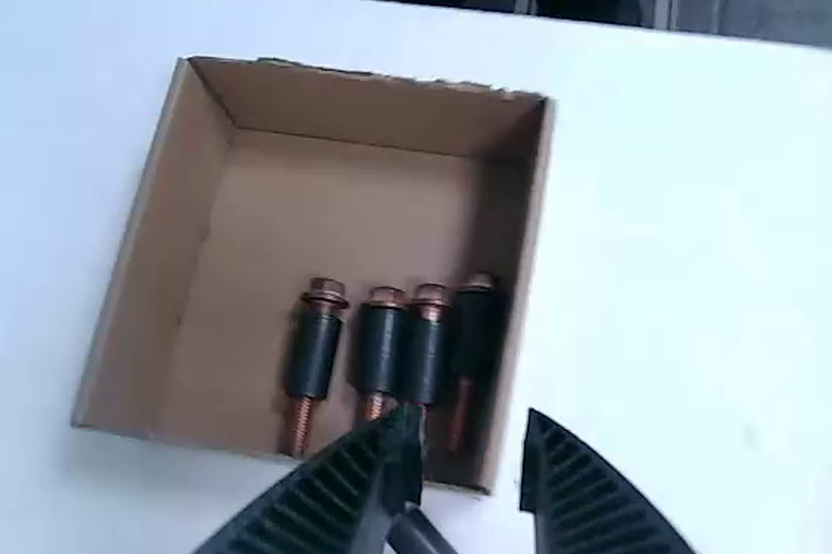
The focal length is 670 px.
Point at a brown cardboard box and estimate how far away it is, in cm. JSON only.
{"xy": [292, 171], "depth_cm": 31.1}
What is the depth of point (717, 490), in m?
0.27
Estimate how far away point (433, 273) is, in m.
0.30
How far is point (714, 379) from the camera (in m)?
0.28
